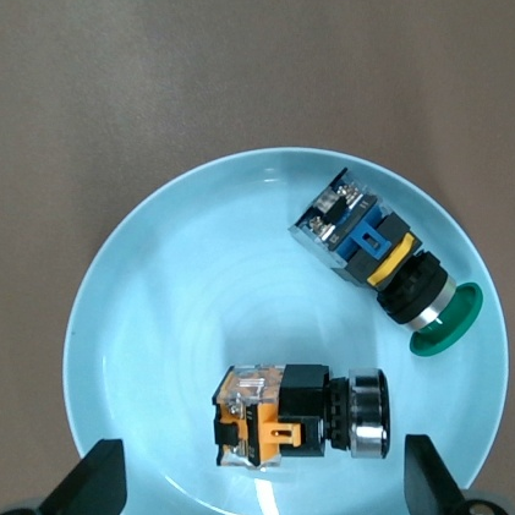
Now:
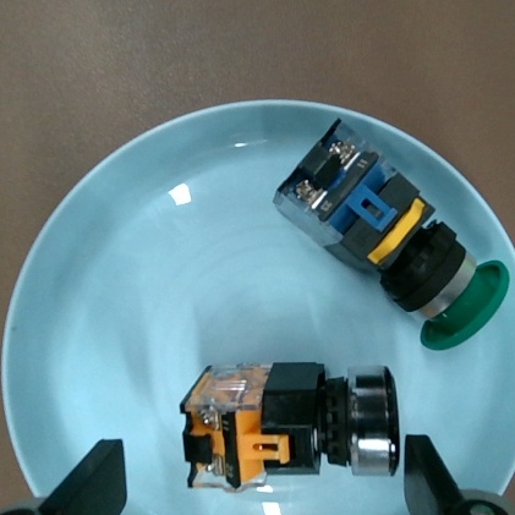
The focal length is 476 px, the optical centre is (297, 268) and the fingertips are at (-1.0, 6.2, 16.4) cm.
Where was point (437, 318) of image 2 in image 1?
[423, 330]
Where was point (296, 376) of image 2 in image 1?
[306, 375]
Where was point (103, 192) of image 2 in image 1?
[148, 221]
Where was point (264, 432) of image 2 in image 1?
[280, 421]
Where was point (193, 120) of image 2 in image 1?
[224, 163]
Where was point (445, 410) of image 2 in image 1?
[430, 404]
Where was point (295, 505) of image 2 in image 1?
[302, 484]
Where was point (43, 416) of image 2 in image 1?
[94, 405]
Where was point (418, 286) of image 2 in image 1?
[408, 304]
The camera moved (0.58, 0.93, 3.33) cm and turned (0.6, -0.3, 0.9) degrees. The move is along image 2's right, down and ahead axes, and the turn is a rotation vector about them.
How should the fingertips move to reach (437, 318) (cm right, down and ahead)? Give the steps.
Match in image 1: (423, 330)
Lens distortion: small
Without the rotation = (423, 330) rotated by (-0.6, 0.3, -0.9) degrees = (427, 333)
Parallax in y = 333 - 318 = 15 px
Pixels from centre = 333 - 268 = 65 px
Depth = (focal length · move down - pixels from centre · move ahead) / parallax = (476 · 0.93 - 65 · 3.33) / 15 = (442.68 - 216.45) / 15 = 226.23 / 15 = 15.1 cm
Right of the camera = (x - centre x) · depth / focal length = (437 - 297) · 15.1 / 476 = 4.4 cm
Down from the camera = (y - centre y) · depth / focal length = (318 - 268) · 15.1 / 476 = 1.6 cm
From the fingertips = (right, down, depth) - fingertips = (4.4, 1.6, 15.1) - (-1.0, 6.2, 16.4) = (5.4, -4.6, -1.3) cm
Between the fingers? no
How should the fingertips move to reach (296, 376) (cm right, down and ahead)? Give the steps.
Match in image 1: (306, 375)
Lens distortion: small
Without the rotation = (306, 375) rotated by (-0.6, 0.3, -0.9) degrees = (310, 380)
Parallax in x = 310 - 296 = 14 px
Pixels from centre = 310 - 297 = 13 px
Depth = (focal length · move right - pixels from centre · move ahead) / parallax = (476 · 0.58 - 13 · 3.33) / 14 = (276.08 - 43.29) / 14 = 232.79 / 14 = 16.6 cm
Right of the camera = (x - centre x) · depth / focal length = (296 - 297) · 16.6 / 476 = 0.0 cm
Down from the camera = (y - centre y) · depth / focal length = (376 - 268) · 16.6 / 476 = 3.8 cm
From the fingertips = (right, down, depth) - fingertips = (0.0, 3.8, 16.6) - (-1.0, 6.2, 16.4) = (1.0, -2.4, 0.2) cm
Between the fingers? no
